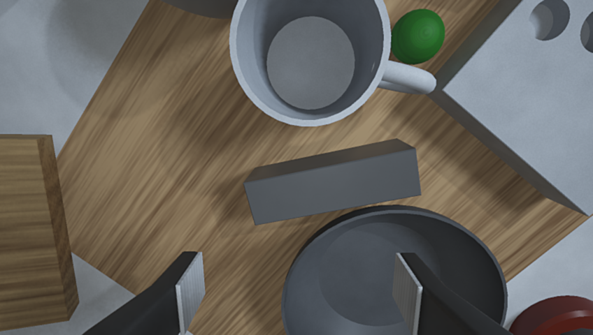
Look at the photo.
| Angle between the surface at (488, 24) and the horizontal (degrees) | 90 |
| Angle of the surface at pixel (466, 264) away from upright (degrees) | 42 |
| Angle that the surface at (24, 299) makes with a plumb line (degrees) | 69 |
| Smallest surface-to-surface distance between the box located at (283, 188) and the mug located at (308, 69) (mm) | 33 |
